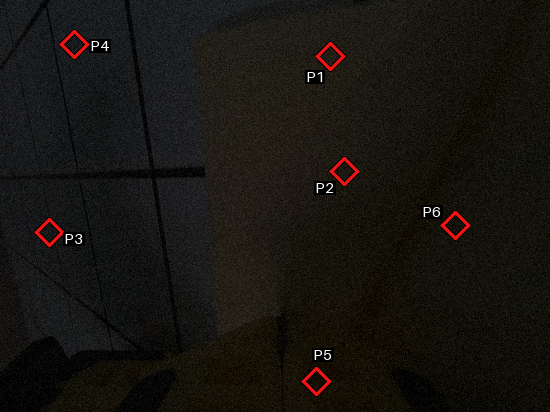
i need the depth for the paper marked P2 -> 72 mm.
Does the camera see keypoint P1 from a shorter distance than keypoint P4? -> Yes
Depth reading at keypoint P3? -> Somewhere near 299 mm.
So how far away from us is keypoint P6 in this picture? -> It's about 62 mm away.
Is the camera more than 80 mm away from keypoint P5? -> No
